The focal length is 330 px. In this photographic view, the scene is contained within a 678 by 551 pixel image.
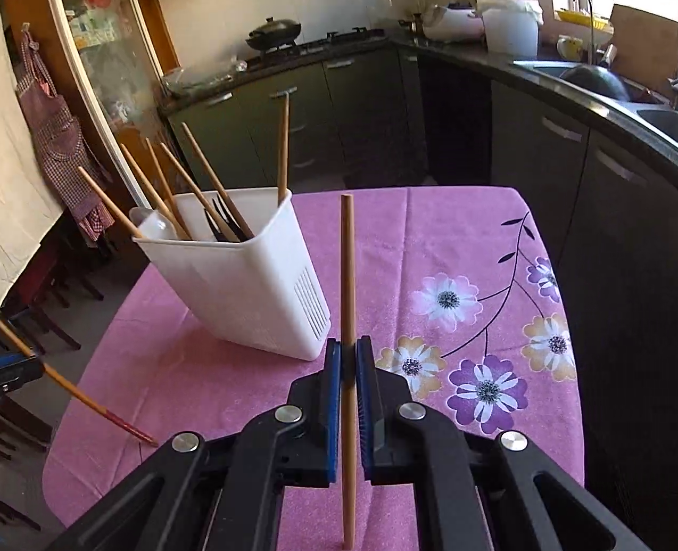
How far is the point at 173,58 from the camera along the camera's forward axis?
5.199ft

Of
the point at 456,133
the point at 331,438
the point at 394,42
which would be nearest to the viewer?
the point at 331,438

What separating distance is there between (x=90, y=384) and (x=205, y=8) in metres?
2.185

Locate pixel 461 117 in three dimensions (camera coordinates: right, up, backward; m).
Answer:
(0.448, 0.579, -1.046)

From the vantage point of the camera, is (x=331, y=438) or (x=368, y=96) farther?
(x=368, y=96)

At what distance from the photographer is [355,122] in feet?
5.461

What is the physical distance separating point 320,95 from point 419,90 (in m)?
0.518

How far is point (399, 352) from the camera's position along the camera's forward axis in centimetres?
29.5

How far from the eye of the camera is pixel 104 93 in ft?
3.081

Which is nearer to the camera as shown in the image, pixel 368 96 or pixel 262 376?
pixel 262 376

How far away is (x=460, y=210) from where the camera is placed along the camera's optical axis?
41.8cm

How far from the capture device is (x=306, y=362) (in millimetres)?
310

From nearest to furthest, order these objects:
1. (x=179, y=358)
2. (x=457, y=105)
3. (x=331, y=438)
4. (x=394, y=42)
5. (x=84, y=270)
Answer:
(x=331, y=438), (x=179, y=358), (x=457, y=105), (x=394, y=42), (x=84, y=270)

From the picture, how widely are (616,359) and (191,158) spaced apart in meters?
2.031

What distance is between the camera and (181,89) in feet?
4.685

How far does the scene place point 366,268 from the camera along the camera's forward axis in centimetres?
37.9

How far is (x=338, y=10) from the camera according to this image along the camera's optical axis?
1.591 meters

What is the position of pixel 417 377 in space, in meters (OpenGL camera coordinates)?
(0.069, -0.090, -0.274)

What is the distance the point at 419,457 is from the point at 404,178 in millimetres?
1860

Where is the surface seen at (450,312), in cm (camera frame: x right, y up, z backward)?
(11.1, -3.7, -31.3)

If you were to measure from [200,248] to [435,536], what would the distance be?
0.211 meters

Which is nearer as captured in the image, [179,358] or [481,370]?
[481,370]

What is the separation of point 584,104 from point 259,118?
4.995 feet
